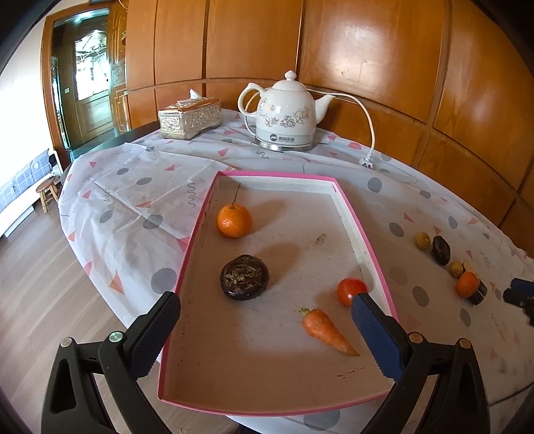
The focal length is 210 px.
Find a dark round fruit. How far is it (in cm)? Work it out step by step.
Position in the image: (244, 277)
Opposite edges: (223, 291), (266, 265)
Apparent size = √((266 − 223)² + (291 − 265)²) = 50 px
Physical size ≈ 4.5 cm
Distance = focal length × physical size / apparent size = 210 × 4.5 / 50 = 18.9 cm
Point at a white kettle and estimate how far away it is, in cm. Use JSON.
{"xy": [286, 115], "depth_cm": 39.8}
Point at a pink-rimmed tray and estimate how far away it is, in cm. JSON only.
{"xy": [369, 255], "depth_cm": 20.0}
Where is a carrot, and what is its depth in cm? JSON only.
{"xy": [325, 331], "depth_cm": 14.7}
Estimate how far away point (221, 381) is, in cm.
12.8
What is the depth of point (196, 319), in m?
0.165
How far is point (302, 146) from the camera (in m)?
0.462
